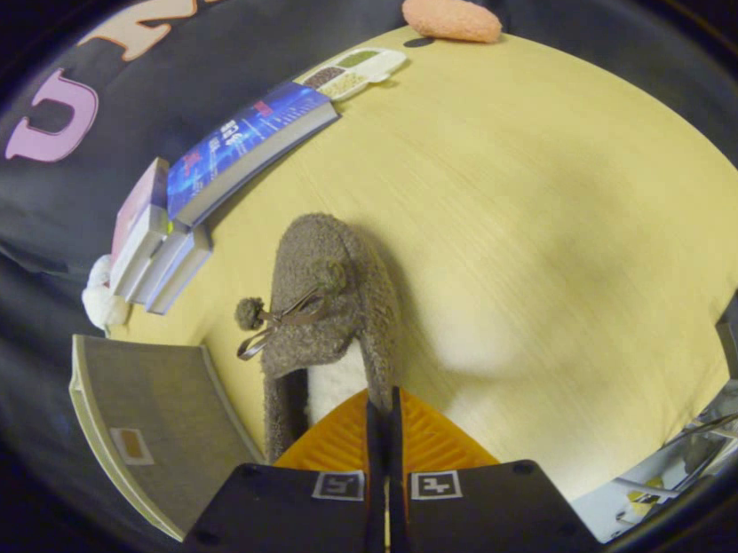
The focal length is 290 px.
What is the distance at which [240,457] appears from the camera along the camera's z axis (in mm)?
220

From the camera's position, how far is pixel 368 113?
0.996 feet

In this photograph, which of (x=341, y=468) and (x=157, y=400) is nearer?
(x=341, y=468)

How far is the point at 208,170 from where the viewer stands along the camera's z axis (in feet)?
1.04

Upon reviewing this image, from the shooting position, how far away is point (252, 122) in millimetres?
337

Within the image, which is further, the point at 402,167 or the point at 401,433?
the point at 402,167

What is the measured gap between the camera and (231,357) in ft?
0.93

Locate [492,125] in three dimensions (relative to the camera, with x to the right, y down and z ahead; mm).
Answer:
(119, -174, 234)

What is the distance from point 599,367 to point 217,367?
14.62 inches

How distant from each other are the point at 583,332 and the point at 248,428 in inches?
12.84

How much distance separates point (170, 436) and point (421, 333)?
0.819ft

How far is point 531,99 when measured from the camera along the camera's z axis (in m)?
0.23

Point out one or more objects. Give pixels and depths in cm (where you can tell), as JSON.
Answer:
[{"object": "table", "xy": [567, 248], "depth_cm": 18.0}, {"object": "book", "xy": [248, 146], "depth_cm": 30.5}, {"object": "slipper", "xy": [332, 310], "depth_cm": 15.1}, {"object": "fuzzy pompom", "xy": [248, 312]}]

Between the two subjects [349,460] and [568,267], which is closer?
[349,460]

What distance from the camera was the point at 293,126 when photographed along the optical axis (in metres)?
0.30

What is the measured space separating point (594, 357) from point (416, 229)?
17.9cm

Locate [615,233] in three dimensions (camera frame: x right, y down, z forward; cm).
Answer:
(19.1, -4.1, 16.4)

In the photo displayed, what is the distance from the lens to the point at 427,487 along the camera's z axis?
57 mm
